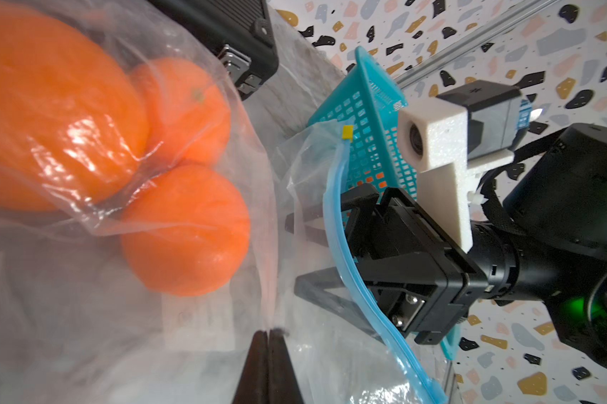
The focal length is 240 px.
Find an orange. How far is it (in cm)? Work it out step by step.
Pixel: (185, 257)
Opposite edges: (158, 176), (215, 290)
Size in the image = sqrt((215 - 158)^2 + (290 - 176)^2) = 127 px
Real size: about 6.3 cm
Distance from the camera = focal length * real size / size in the image = 240 * 6.3 / 127 = 11.9 cm
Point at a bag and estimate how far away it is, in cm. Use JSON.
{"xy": [101, 171], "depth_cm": 9.3}
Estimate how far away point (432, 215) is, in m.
0.17
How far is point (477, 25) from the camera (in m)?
0.56
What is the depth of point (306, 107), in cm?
37.4
